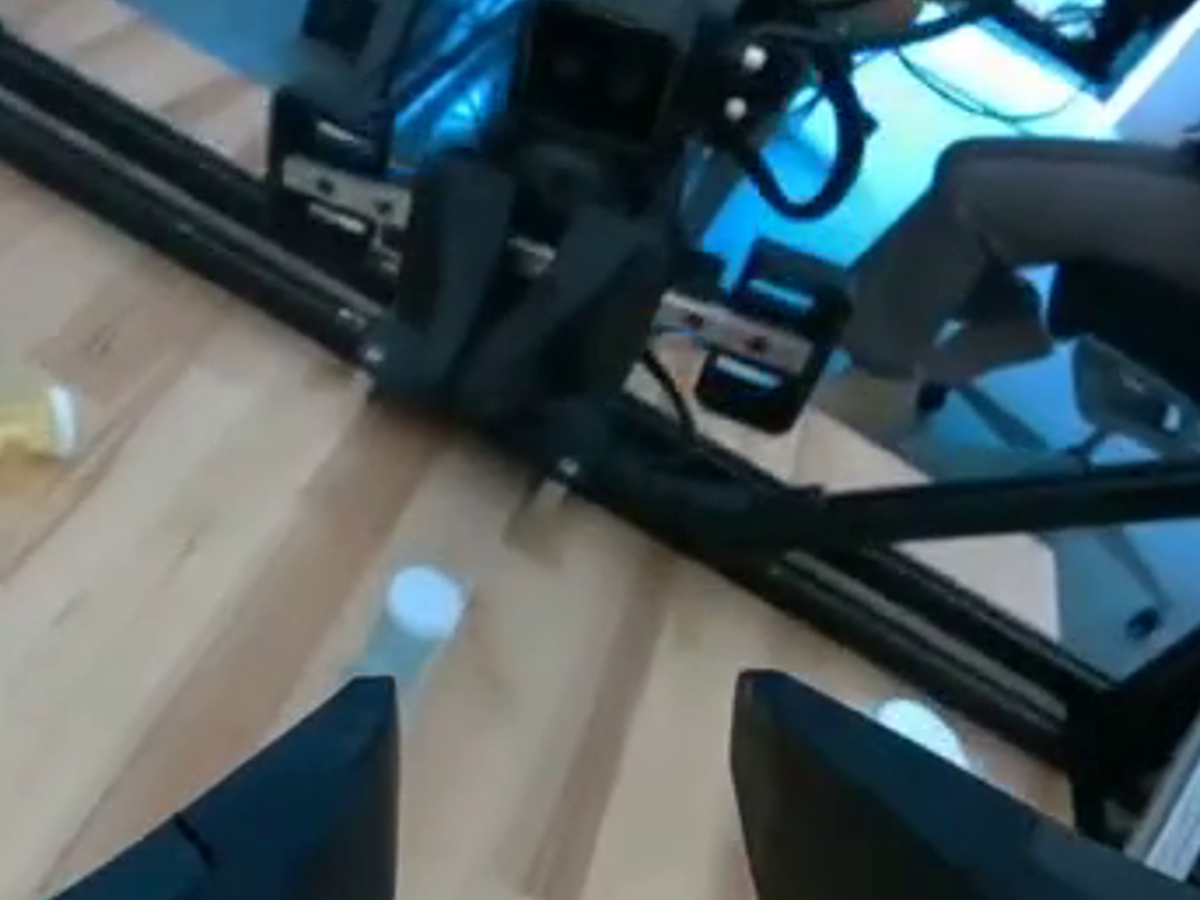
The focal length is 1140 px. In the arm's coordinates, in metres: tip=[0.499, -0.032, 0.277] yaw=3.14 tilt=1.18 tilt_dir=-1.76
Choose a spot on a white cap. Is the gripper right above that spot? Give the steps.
White cap: pixel (425, 590)
Going straight down, the gripper lands: below the picture
Gap right in the picture ≈ 0.064 m
Gap up in the picture ≈ 0.213 m
Picture right, in the arm's axes = (cos(yaw), sin(yaw)) = (cos(3.14), sin(3.14)) = (-1.000, 0.002)
Picture up, in the arm's axes = (-sin(yaw), cos(yaw)) = (-0.002, -1.000)
Move = gap right × picture right + gap up × picture up = 0.064 × (-1.000, 0.002) + 0.213 × (-0.002, -1.000) = (-0.064, -0.213) m
Goal = tip + move = (0.499, -0.032) + (-0.064, -0.213) = (0.435, -0.245) m
Length of the move = √((-0.064)² + (-0.213)²) = 0.222 m
Lined up (within 0.02 m)? 0.222 ≥ 0.02, so no
